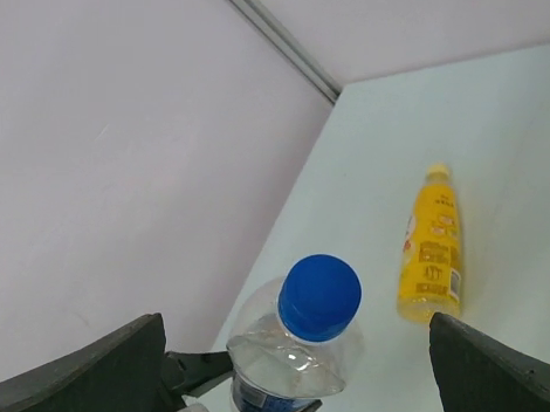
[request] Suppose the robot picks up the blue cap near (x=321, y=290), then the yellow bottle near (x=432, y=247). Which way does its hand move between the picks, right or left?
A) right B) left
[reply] A) right
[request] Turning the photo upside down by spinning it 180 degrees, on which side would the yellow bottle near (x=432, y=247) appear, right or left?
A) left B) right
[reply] A) left
